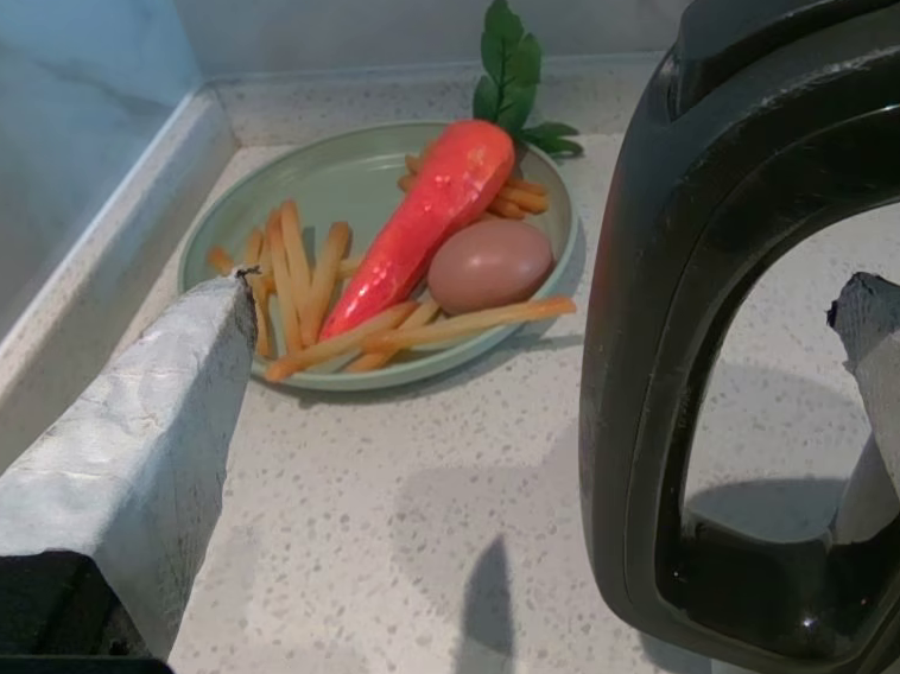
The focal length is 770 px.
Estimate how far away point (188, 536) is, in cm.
10.0
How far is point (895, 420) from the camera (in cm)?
11.4
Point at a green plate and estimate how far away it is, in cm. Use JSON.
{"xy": [341, 173], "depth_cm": 45.2}
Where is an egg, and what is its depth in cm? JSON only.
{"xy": [488, 268], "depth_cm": 34.3}
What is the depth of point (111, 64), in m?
0.409
